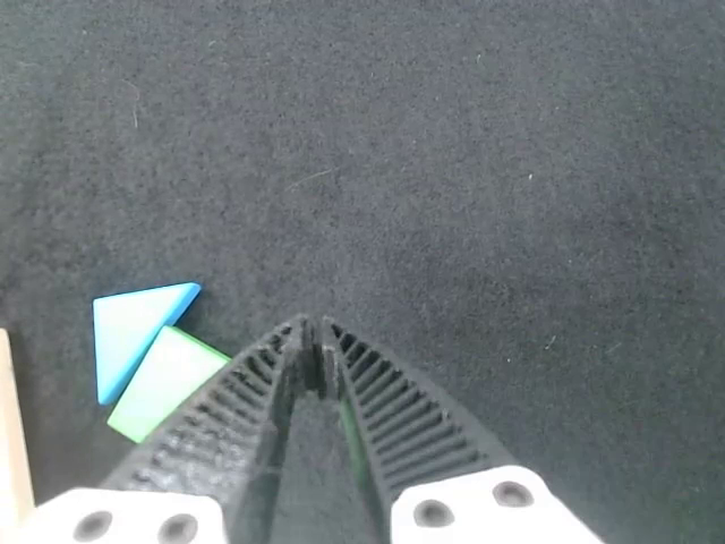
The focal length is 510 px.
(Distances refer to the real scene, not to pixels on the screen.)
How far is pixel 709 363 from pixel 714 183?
0.058 m

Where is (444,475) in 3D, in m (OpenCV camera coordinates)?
(0.014, 0.034, 0.084)

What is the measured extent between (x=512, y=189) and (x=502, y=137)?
0.061ft

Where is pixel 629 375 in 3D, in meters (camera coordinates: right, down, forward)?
(0.085, 0.035, 0.160)

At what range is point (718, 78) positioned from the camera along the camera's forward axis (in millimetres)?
173

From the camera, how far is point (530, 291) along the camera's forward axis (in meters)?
0.167

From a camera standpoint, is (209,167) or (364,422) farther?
(209,167)

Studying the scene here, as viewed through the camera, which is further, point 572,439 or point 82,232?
point 82,232

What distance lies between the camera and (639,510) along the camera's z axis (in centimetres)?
15.3

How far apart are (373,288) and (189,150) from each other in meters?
0.083

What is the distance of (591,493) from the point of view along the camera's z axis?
0.155 meters

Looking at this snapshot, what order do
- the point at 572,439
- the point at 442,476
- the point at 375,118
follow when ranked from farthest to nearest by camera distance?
1. the point at 375,118
2. the point at 572,439
3. the point at 442,476

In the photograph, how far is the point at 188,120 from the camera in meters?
0.187

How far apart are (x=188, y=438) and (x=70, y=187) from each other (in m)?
0.135

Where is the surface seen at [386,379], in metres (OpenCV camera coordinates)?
(0.006, 0.024, 0.106)

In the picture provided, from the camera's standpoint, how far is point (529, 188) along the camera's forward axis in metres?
0.172

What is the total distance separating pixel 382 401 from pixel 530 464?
83 mm

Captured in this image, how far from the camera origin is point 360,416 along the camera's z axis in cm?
9.7

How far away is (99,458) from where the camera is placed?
6.68 inches

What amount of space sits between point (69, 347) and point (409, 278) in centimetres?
11.8

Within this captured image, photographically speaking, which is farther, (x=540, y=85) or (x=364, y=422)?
(x=540, y=85)

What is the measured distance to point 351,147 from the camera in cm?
18.0

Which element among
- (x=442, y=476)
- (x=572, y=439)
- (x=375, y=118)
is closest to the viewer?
(x=442, y=476)
